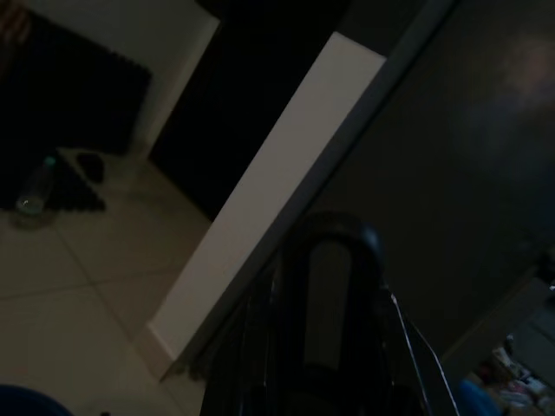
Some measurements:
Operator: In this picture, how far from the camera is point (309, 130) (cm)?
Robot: The camera is 83.2 cm from point (309, 130).
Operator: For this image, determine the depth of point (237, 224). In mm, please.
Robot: 883 mm or so.
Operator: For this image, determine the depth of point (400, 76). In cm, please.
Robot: Somewhere near 87.9 cm.
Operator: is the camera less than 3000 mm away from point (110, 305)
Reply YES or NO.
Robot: YES.
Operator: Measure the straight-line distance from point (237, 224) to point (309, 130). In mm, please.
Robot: About 290 mm apart.
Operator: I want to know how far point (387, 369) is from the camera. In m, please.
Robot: Estimated at 0.069 m.
